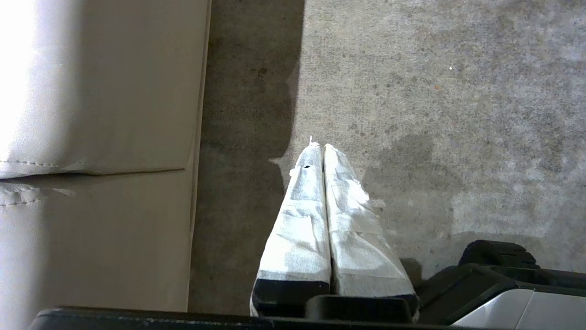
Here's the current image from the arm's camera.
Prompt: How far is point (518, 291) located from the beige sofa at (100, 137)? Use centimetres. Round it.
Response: 41cm

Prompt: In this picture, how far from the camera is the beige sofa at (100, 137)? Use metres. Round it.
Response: 0.20m

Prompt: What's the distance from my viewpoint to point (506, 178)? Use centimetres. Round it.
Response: 55cm

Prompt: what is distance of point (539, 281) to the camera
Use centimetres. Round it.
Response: 34cm

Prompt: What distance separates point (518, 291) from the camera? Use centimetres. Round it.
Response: 31cm

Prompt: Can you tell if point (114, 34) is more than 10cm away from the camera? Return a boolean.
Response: True

